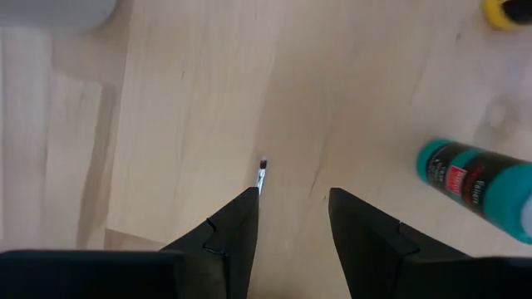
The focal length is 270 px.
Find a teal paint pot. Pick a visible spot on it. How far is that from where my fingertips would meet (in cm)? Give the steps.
Where the fingertips would meet: pixel (293, 199), depth: about 11.0 cm
Teal paint pot: pixel (475, 187), depth: about 13.1 cm
Ahead = object depth - fingertip depth = 13.1 - 11.0 = 2.1 cm
Right of the fingertips: about 9.2 cm
Down from the fingertips: about -0.2 cm
Total distance = sqrt(ahead^2 + right^2 + down^2) = sqrt(2.1^2 + 9.2^2 + (-0.2)^2) = 9.4 cm
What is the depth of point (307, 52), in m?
0.171
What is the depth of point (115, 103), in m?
0.180
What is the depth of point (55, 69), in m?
0.176
